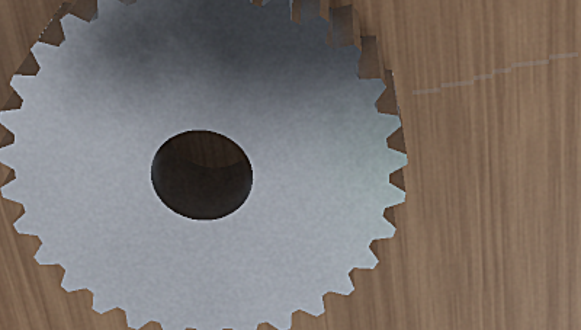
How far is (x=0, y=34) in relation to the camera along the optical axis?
157mm

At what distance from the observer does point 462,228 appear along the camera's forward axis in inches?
6.70

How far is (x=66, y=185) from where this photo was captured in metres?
0.149

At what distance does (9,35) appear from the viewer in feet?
0.516

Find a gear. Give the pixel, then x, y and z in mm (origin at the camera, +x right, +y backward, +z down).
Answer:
[225,82], at (-9, -141, -11)

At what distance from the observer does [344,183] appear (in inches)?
5.83

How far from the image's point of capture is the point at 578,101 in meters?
0.159
